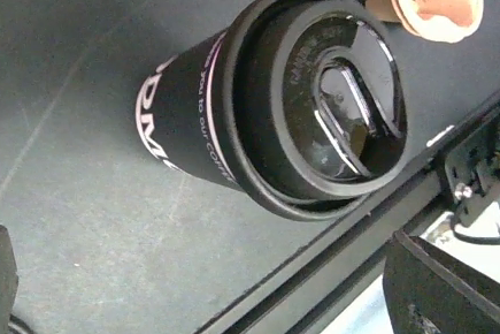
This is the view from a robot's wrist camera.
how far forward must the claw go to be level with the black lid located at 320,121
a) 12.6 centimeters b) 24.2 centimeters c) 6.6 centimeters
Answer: c)
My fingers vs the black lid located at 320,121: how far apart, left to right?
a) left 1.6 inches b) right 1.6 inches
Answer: b)
